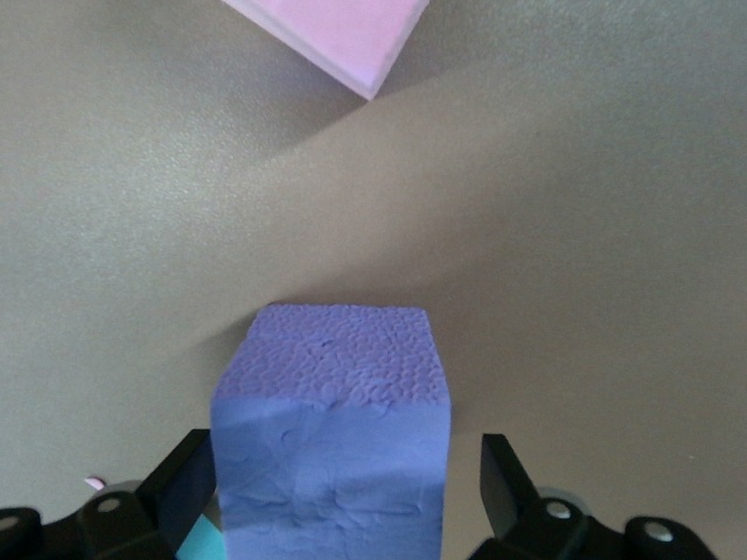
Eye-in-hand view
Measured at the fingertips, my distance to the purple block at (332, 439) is 60mm.
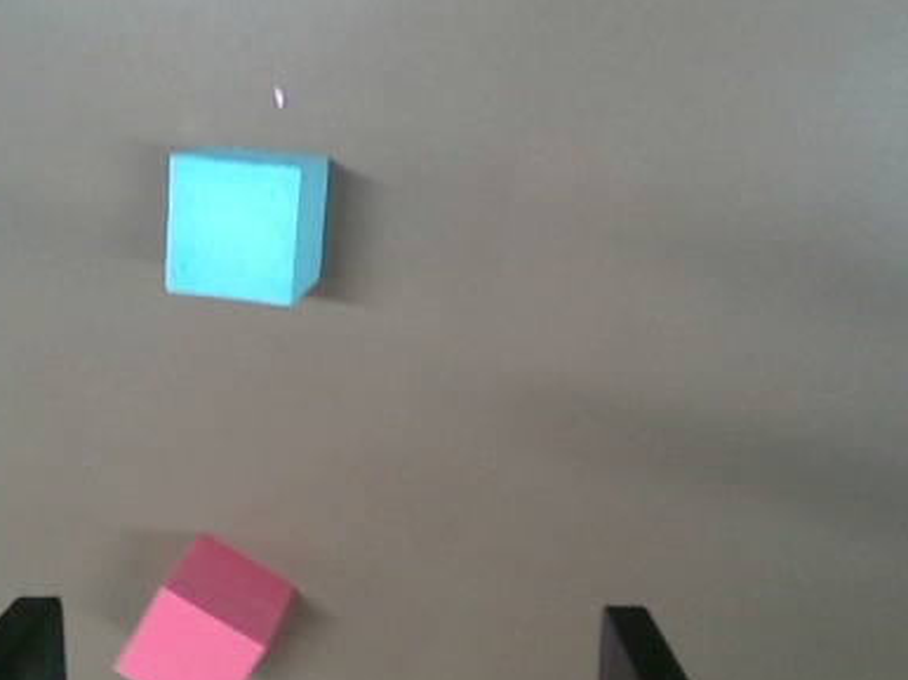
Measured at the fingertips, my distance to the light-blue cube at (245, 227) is 259mm.
